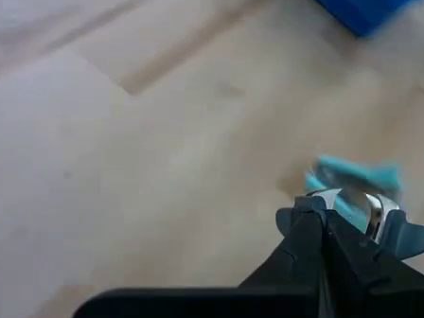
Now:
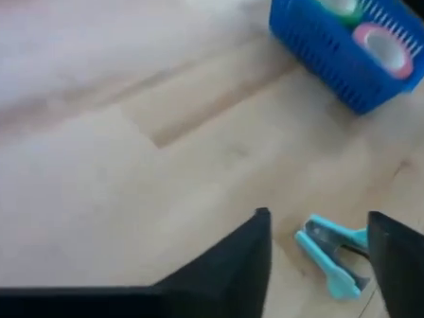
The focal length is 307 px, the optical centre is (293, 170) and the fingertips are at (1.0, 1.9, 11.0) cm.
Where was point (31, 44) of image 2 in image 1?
out of view
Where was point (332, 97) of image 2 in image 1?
[329, 20]
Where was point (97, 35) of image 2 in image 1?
out of view
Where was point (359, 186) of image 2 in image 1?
[366, 119]
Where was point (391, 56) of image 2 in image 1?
out of view
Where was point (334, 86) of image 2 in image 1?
[330, 6]
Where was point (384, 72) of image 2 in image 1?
out of view
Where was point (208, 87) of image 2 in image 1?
[182, 16]
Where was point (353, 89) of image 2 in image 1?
[353, 5]
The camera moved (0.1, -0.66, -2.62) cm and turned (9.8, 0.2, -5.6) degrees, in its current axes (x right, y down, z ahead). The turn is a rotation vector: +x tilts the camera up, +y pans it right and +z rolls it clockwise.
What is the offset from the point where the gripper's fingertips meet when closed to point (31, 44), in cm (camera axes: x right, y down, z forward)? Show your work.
Match in image 1: out of view, so can't triangulate
Depth ≈ 19.7 cm
Right of the camera ≈ -17.0 cm
Down from the camera ≈ -8.1 cm
Offset = (right, down, depth) - fingertips = (-17.0, -8.1, 19.7) - (1.0, 1.9, 11.0) = (-18.0, -10.0, 8.7) cm
Between the fingers? no
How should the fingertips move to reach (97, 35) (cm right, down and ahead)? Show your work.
Match in image 1: out of view, so can't triangulate
Depth ≈ 22.1 cm
Right of the camera ≈ -14.3 cm
Down from the camera ≈ -9.8 cm
Offset = (right, down, depth) - fingertips = (-14.3, -9.8, 22.1) - (1.0, 1.9, 11.0) = (-15.3, -11.7, 11.1) cm
Between the fingers? no
